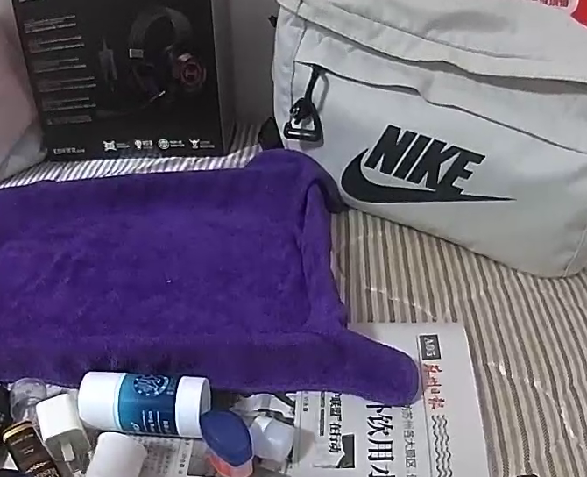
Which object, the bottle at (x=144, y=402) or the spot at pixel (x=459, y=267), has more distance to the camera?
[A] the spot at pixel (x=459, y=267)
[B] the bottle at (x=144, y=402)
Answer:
[A] the spot at pixel (x=459, y=267)
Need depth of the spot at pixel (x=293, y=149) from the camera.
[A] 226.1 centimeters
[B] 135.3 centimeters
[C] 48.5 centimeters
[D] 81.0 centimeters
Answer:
[C] 48.5 centimeters
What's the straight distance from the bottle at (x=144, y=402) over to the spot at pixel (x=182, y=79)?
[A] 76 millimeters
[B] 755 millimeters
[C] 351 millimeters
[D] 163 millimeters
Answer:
[C] 351 millimeters
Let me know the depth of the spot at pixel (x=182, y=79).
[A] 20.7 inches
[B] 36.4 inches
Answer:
[A] 20.7 inches
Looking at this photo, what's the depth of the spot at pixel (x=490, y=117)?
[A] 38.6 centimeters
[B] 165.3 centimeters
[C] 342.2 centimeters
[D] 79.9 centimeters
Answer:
[A] 38.6 centimeters
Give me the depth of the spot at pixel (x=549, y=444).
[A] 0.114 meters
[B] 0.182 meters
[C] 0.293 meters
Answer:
[C] 0.293 meters
